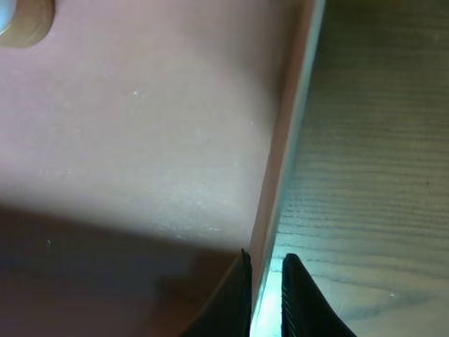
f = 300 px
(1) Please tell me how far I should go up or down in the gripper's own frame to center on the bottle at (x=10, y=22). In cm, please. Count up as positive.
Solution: 7.4
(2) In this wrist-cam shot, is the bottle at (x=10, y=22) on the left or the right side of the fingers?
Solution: left
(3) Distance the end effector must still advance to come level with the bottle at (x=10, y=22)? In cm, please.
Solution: 8.3
